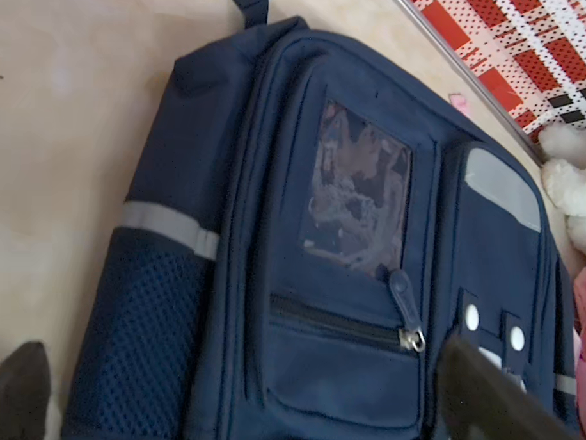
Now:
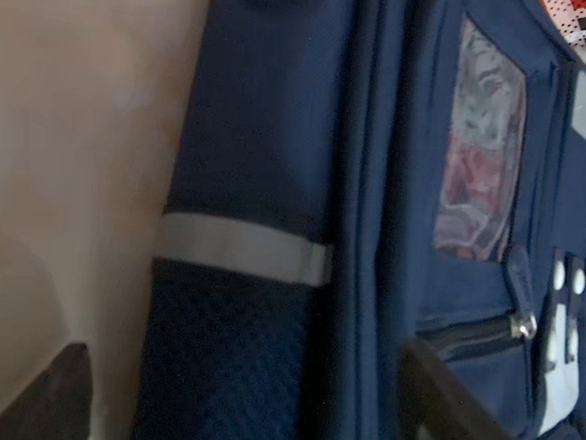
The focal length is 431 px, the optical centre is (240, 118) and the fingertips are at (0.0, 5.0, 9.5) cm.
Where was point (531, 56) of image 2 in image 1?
[406, 131]
